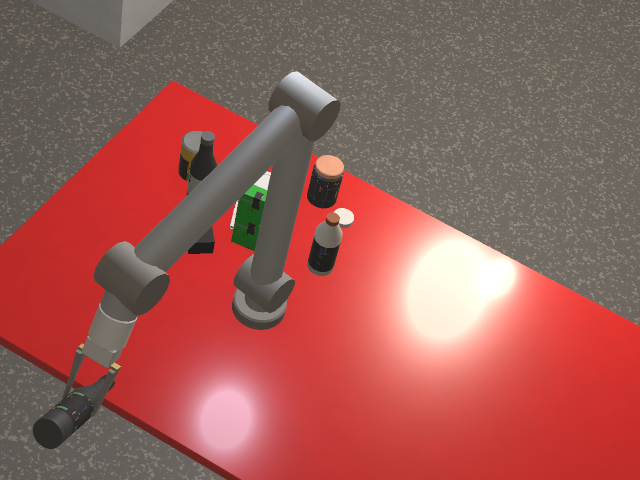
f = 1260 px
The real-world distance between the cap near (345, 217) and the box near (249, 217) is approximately 0.9 feet.
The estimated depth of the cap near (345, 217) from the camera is 9.9 feet.
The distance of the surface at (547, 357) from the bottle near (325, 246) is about 1.9 feet.
